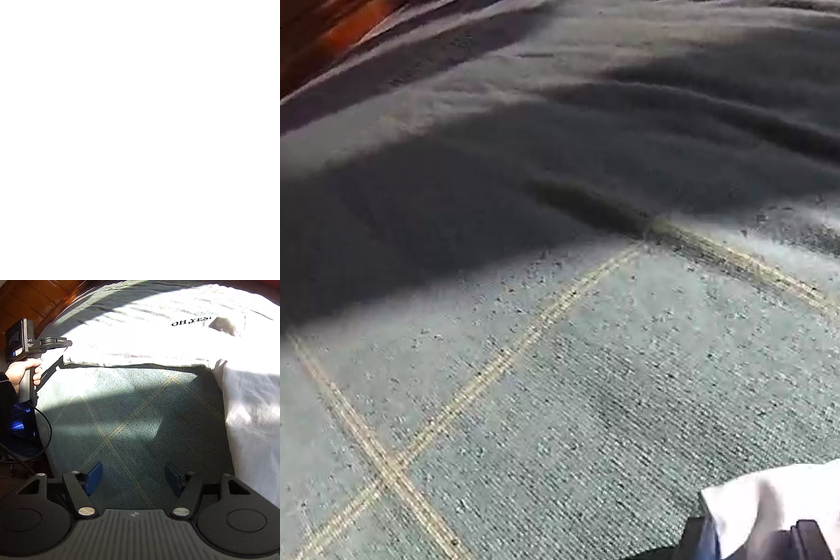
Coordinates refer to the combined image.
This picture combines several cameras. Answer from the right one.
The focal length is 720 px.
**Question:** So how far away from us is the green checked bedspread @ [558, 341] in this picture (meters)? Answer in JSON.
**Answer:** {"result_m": 0.274}

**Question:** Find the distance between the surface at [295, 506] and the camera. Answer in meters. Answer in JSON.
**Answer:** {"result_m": 0.267}

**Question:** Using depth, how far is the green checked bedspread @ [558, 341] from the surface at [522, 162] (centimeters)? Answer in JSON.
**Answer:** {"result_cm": 14.7}

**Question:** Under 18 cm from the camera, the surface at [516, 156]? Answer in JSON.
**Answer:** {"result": false}

